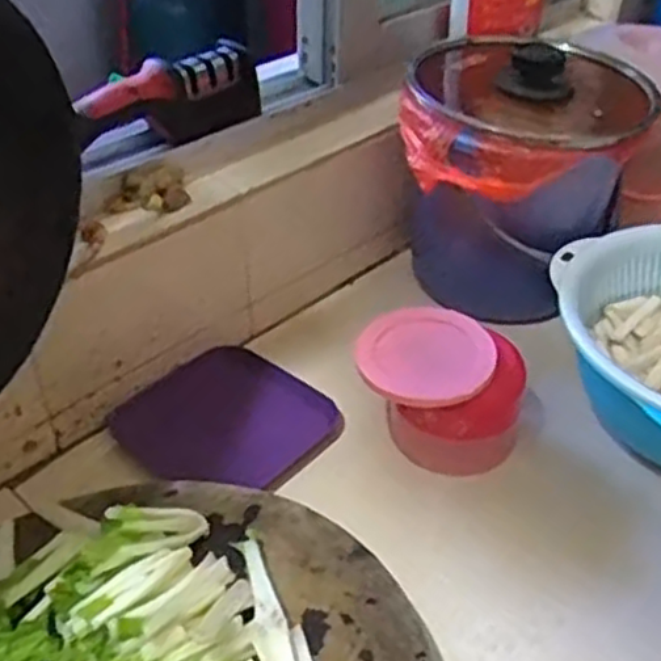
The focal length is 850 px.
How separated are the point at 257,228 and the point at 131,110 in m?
0.14

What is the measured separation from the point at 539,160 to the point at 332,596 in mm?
377

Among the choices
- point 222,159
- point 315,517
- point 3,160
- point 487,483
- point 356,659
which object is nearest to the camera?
point 3,160

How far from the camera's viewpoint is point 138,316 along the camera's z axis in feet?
2.26

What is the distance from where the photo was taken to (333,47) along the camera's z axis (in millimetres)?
804

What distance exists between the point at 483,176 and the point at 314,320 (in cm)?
24.5

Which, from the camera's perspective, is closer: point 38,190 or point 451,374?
point 38,190

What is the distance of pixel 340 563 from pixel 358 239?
391 mm

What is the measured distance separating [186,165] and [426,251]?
26.8cm

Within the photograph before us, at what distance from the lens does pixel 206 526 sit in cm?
56.1

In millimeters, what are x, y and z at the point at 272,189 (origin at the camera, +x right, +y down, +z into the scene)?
(-48, -118, 730)

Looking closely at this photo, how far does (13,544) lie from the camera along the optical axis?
21.82 inches

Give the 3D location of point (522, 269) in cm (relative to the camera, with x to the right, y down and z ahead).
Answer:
(18.0, -5.7, 78.5)

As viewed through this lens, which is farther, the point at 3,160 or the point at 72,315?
the point at 72,315

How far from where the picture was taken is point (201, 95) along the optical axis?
2.322ft

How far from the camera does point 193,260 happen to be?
0.70 meters

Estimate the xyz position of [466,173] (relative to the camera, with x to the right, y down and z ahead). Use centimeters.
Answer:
(10.9, -12.5, 68.0)

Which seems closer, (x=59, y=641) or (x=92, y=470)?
(x=59, y=641)

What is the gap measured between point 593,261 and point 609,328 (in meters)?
0.06

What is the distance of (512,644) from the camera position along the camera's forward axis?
1.778ft

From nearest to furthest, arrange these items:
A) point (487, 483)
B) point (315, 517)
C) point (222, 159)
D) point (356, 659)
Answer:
point (356, 659)
point (315, 517)
point (487, 483)
point (222, 159)

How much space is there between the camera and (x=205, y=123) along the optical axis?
72.6 cm

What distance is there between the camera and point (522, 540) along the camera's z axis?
59.6cm
